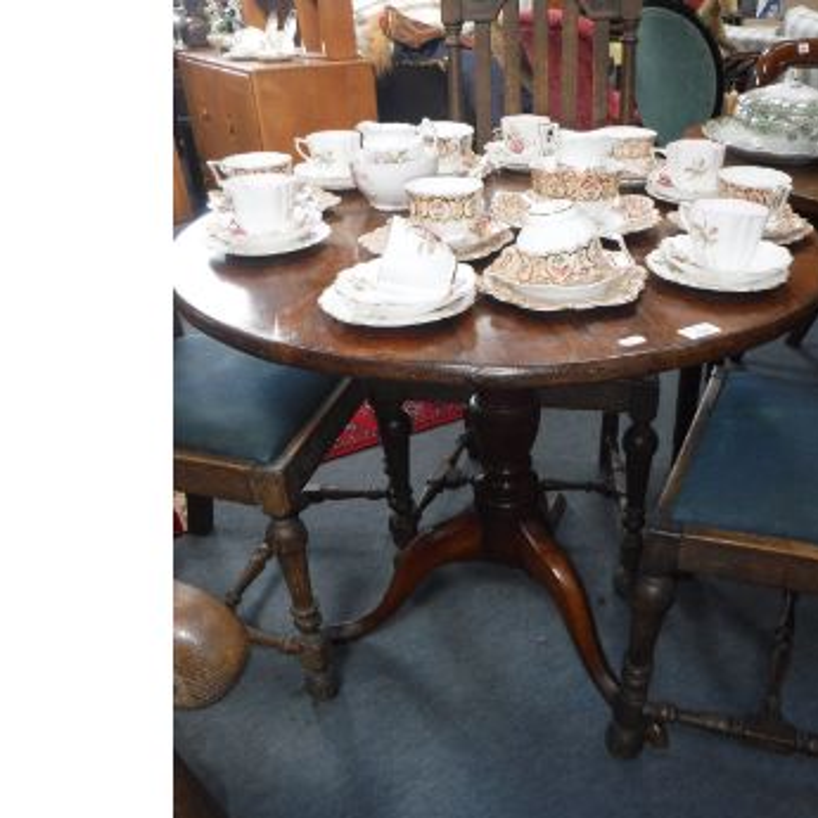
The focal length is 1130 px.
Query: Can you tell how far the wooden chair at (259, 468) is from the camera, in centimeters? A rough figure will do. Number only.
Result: 157
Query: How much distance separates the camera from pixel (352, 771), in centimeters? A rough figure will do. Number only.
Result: 171
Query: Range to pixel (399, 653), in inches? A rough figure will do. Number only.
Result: 76
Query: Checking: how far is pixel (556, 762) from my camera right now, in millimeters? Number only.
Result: 1722
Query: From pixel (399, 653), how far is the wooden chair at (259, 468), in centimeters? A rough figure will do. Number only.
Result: 51
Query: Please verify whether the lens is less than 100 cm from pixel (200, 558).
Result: no
